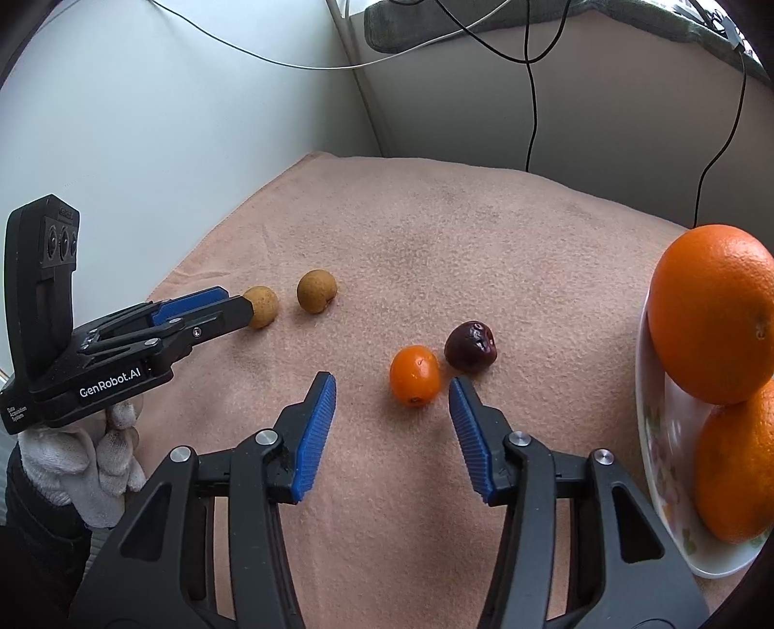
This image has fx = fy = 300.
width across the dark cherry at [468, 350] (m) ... 0.024
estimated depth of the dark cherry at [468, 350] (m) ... 0.130
